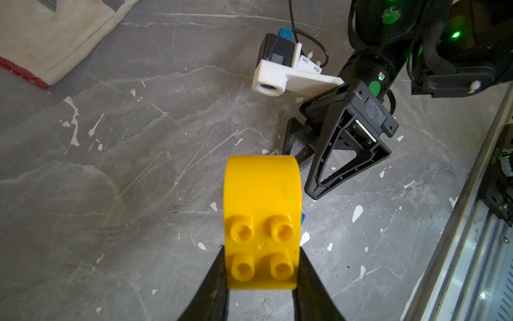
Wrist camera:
What would you say the width of the yellow lego brick located at <262, 179> is? Roughly is fine.
Answer:
About 32 mm.
